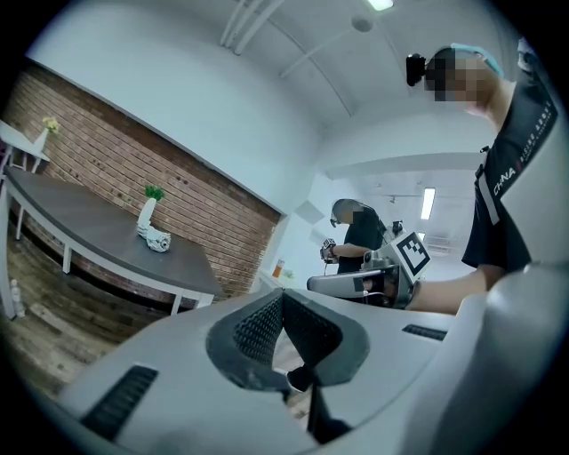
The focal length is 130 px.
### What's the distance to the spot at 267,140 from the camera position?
1.31 m

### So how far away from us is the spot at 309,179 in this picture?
1.55 m

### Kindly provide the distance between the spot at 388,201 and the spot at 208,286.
3.68 m

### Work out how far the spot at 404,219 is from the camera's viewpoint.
2.61 m

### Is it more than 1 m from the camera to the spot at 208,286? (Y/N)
N

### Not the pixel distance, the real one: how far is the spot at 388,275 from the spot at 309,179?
1.55 m

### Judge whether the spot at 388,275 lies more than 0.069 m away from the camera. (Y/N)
Y

